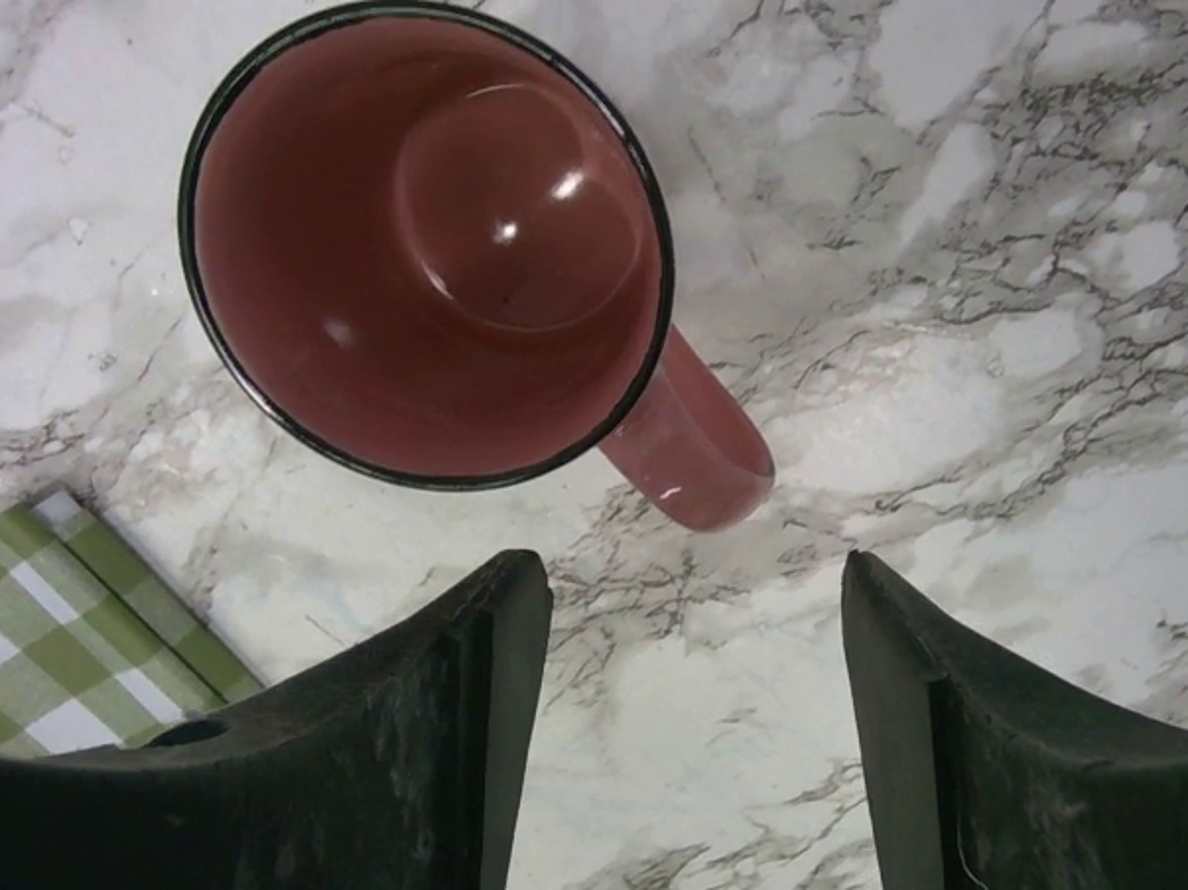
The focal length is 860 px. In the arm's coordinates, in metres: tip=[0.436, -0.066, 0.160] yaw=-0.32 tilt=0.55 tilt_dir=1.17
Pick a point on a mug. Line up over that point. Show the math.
Mug: pixel (424, 221)
Where the gripper would land: (689, 501)
Gap right in the picture ≈ -0.078 m
Gap up in the picture ≈ 0.053 m
Picture right, in the arm's axes = (cos(yaw), sin(yaw)) = (cos(-0.32), sin(-0.32)) = (0.949, -0.315)
Picture up, in the arm's axes = (-sin(yaw), cos(yaw)) = (0.315, 0.949)
Move = gap right * picture right + gap up * picture up = -0.078 * (0.949, -0.315) + 0.053 * (0.315, 0.949) = (-0.057, 0.075) m
Target = tip + move = (0.436, -0.066) + (-0.057, 0.075) = (0.379, 0.009) m
Length of the move = sqrt((-0.057)^2 + 0.075^2) = 0.094 m
Lined up before moving (within 0.02 m)? 0.094 >= 0.02, so no
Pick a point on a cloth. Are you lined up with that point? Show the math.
Cloth: pixel (52, 658)
Where the gripper would land: (689, 501)
Gap right in the picture ≈ -0.229 m
Gap up in the picture ≈ -0.094 m
Picture right, in the arm's axes = (cos(yaw), sin(yaw)) = (cos(-0.32), sin(-0.32)) = (0.949, -0.315)
Picture up, in the arm's axes = (-sin(yaw), cos(yaw)) = (0.315, 0.949)
Move = gap right * picture right + gap up * picture up = -0.229 * (0.949, -0.315) + (-0.094) * (0.315, 0.949) = (-0.247, -0.017) m
Target = tip + move = (0.436, -0.066) + (-0.247, -0.017) = (0.189, -0.083) m
Length of the move = sqrt((-0.247)^2 + (-0.017)^2) = 0.248 m
Lined up (within 0.02 m)? 0.248 >= 0.02, so no
